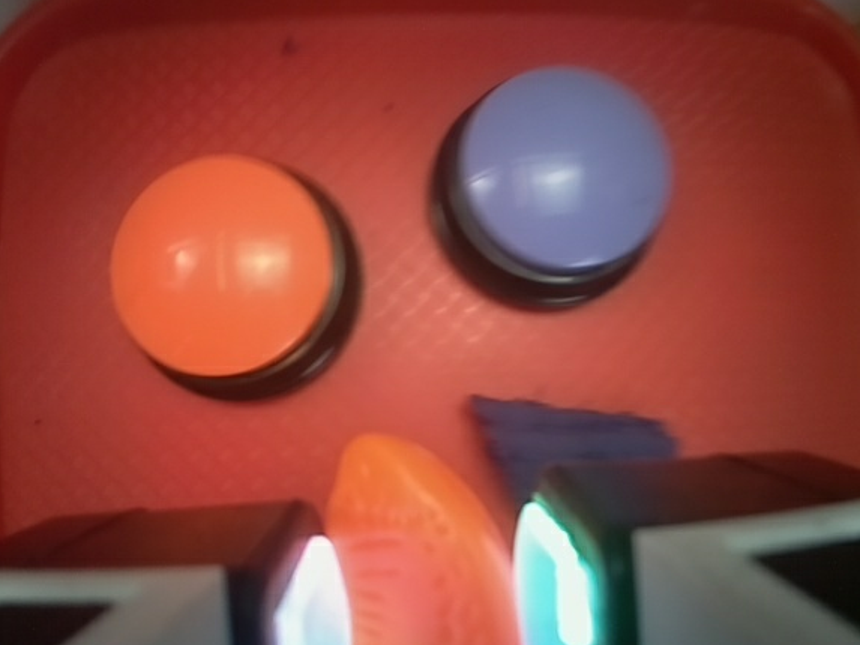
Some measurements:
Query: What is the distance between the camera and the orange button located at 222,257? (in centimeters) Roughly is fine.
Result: Around 15 centimeters.
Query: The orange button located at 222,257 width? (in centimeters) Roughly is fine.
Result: Something like 7 centimeters.
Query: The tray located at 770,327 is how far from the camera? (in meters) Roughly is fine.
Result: Close to 0.20 meters.
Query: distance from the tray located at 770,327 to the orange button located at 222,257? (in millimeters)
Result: Estimated: 211 millimeters.
